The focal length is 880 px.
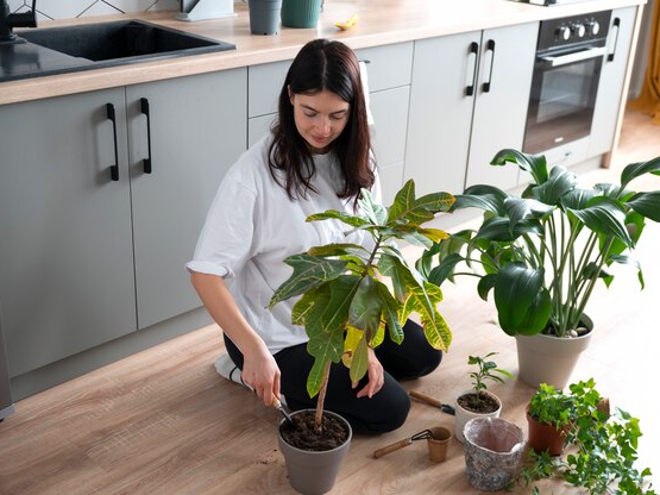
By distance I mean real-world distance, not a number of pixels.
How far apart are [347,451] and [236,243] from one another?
58 cm

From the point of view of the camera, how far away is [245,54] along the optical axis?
8.21 feet

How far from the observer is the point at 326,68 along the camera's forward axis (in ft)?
6.23

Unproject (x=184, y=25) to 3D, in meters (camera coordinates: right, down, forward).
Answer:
(-0.47, -0.72, 2.85)

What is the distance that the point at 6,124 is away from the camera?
2.05 m

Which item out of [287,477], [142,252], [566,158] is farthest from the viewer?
[566,158]

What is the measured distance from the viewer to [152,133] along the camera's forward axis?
7.73 ft

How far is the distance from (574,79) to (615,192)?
5.67 feet

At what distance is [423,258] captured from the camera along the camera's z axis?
2.41 meters

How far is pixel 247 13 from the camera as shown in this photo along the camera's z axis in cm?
311

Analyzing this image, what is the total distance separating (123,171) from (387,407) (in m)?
0.93

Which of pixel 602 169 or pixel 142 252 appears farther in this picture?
pixel 602 169

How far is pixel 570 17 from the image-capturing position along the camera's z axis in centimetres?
369

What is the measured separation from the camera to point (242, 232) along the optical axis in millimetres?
2039

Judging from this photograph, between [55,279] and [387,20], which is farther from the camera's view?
[387,20]

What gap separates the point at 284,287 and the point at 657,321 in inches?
67.5

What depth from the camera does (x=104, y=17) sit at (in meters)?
2.87

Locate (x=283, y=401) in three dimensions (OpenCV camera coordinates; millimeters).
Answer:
(-120, 399, 2278)

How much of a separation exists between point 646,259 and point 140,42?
6.71ft

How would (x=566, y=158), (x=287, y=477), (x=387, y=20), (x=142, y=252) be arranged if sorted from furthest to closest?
(x=566, y=158) → (x=387, y=20) → (x=142, y=252) → (x=287, y=477)

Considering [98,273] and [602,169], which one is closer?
[98,273]

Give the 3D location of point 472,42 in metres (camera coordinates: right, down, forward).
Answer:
(0.53, -0.77, 3.31)

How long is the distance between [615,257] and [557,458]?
0.55 metres
